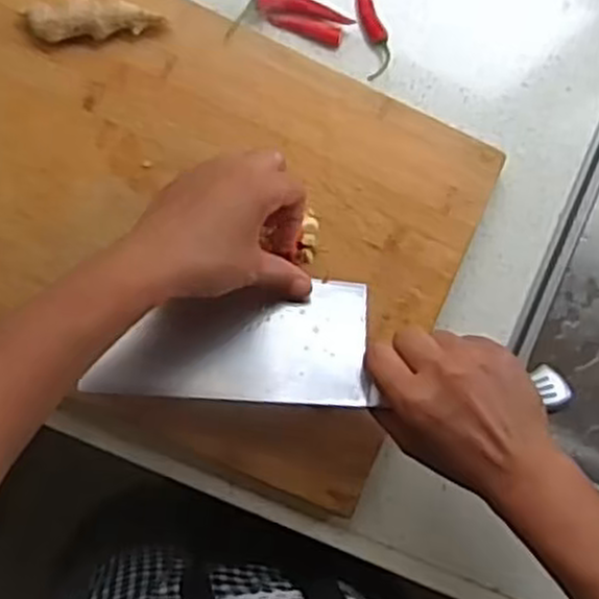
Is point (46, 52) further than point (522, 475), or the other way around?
point (46, 52)

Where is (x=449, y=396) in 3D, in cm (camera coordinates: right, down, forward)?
(8.3, 5.4, 45.6)

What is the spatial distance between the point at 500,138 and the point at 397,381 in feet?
0.75

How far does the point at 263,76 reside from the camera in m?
0.56

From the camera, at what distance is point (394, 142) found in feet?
1.85

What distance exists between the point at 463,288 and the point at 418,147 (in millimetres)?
106

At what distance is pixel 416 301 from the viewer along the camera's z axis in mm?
564

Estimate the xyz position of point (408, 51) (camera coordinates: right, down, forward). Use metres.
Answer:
(0.078, -0.177, 0.590)

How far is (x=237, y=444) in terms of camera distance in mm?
556

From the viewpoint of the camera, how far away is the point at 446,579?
1.900ft

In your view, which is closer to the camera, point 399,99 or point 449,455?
point 449,455

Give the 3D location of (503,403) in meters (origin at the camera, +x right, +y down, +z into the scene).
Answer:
(0.116, 0.059, 0.466)

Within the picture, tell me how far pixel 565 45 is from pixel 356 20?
6.23 inches

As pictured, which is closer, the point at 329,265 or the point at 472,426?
the point at 472,426

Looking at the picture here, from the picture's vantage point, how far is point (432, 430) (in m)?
0.46

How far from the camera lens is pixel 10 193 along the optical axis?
0.54m

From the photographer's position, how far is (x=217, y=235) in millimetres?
445

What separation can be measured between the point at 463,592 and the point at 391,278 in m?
0.23

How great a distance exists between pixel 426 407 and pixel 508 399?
50 mm

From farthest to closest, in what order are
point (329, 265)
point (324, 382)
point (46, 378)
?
1. point (329, 265)
2. point (324, 382)
3. point (46, 378)

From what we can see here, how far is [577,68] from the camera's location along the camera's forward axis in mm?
606

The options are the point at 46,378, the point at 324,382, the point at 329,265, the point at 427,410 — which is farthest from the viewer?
the point at 329,265

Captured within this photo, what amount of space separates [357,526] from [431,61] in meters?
0.34
